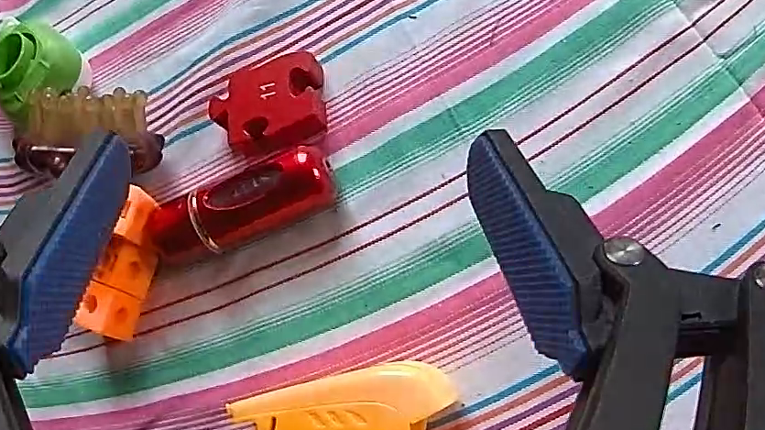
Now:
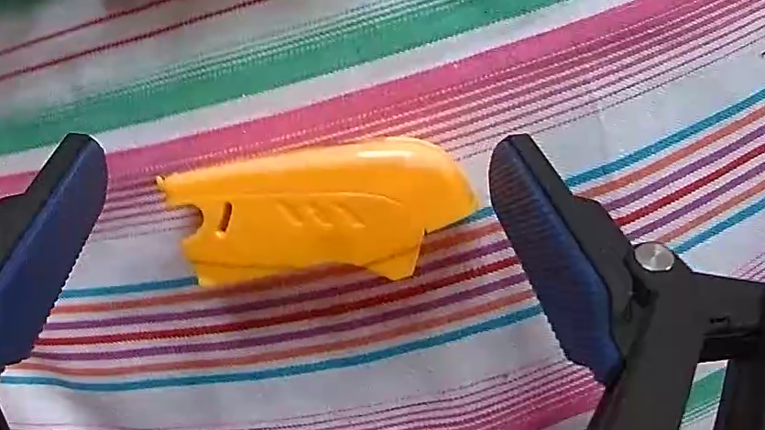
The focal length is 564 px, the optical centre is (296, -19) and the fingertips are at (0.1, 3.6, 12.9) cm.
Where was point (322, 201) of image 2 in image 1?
[338, 409]
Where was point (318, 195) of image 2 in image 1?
[335, 406]
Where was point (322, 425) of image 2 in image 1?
out of view
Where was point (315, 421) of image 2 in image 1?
out of view
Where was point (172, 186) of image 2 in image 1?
[236, 409]
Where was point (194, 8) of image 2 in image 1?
[244, 289]
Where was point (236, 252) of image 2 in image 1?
out of view
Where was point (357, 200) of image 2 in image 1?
[362, 407]
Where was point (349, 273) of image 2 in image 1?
out of view
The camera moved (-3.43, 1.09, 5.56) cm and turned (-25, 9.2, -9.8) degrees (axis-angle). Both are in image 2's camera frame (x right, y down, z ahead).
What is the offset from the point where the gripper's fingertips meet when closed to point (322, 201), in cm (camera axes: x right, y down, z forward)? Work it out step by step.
Same point in image 1: (338, 409)
Lens distortion: large, but it mostly cancels out here
Corrected for the turn = (338, 409) rotated by (25, -9.2, 9.8) degrees = (205, 99)
Shift in x = 205 - 322 = -117 px
Pixels from centre = 205 - 296 = -91 px
Depth = (focal length * move right - pixels from centre * move ahead) / shift = (564 * (-3.43) - (-91) * 5.56) / (-117) = (-1934.52 - (-505.96)) / (-117) = -1428.56 / (-117) = 12.2 cm
Right of the camera: about 0.6 cm
Down from the camera: about 5.0 cm
From the fingertips = (right, down, depth) - fingertips = (0.6, 5.0, 12.2) - (0.1, 3.6, 12.9) = (0.5, 1.4, -0.7) cm
Is that point where the fingertips would close? maybe
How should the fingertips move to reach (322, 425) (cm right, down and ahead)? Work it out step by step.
Same point in image 1: out of view, so can't triangulate
Estimated depth: about 11.9 cm
Right of the camera: about 0.7 cm
Down from the camera: about 12.2 cm
From the fingertips = (right, down, depth) - fingertips = (0.7, 12.2, 11.9) - (0.1, 3.6, 12.9) = (0.6, 8.6, -1.0) cm
Is that point where the fingertips would close? no
